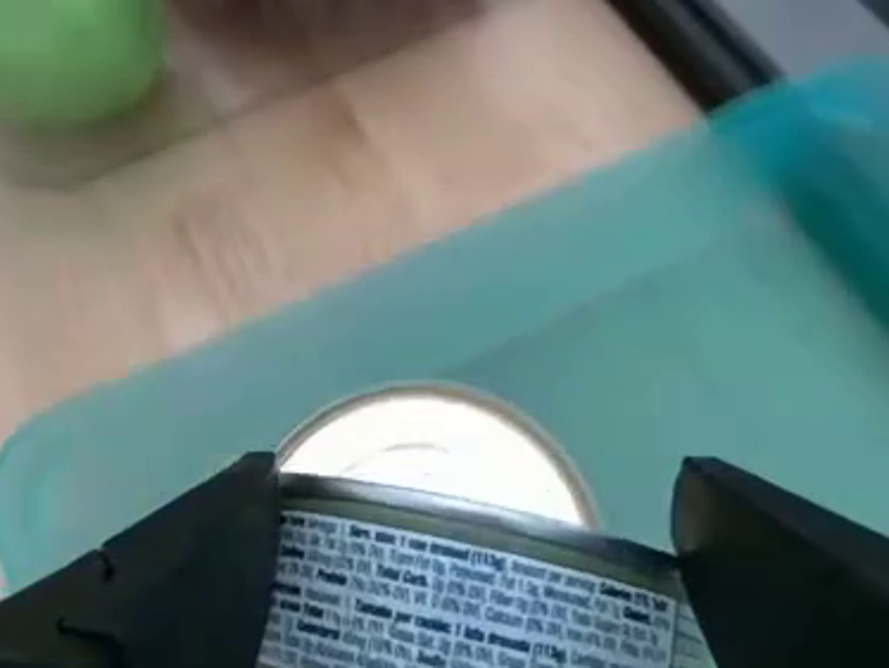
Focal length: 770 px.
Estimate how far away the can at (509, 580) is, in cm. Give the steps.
Actual size ≈ 5.2 cm
Endpoints: (277, 579), (679, 582)
Size in the image = √((679 - 277)² + (582 - 579)²) = 402 px
Depth = focal length × actual size / size in the image = 770 × 5.2 / 402 = 10.0 cm
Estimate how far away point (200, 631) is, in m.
0.075
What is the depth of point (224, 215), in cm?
25.4
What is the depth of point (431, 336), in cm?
23.5
